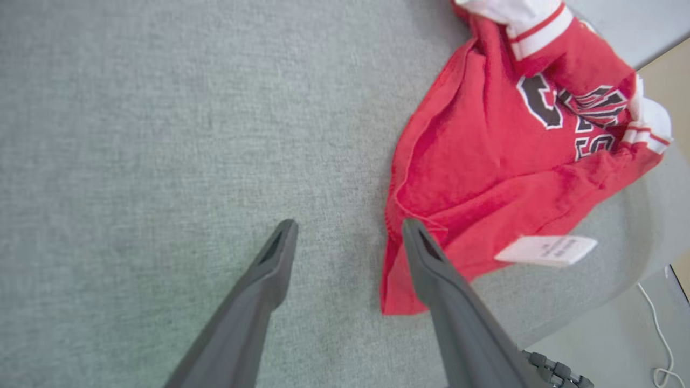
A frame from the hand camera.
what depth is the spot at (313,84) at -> 0.126 meters
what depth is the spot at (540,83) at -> 0.179 meters
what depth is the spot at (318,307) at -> 0.110 meters
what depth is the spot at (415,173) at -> 0.132 meters
